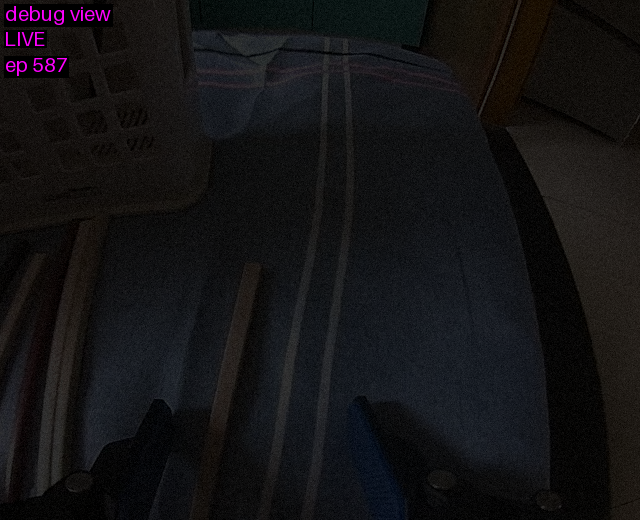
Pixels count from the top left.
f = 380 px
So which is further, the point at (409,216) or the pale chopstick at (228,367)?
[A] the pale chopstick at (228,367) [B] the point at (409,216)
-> [B] the point at (409,216)
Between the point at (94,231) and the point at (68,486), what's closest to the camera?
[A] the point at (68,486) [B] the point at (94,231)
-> [A] the point at (68,486)
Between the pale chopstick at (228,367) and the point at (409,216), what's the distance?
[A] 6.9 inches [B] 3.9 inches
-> [B] 3.9 inches
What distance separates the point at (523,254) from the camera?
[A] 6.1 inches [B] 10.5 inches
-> [A] 6.1 inches
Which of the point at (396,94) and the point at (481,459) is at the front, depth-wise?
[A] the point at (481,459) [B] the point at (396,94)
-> [A] the point at (481,459)
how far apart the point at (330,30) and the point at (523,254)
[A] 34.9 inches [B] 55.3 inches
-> [B] 55.3 inches
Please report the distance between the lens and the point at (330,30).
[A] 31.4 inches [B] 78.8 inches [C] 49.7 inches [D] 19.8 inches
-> [C] 49.7 inches
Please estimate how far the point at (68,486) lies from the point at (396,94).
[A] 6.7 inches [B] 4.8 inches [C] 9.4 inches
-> [C] 9.4 inches
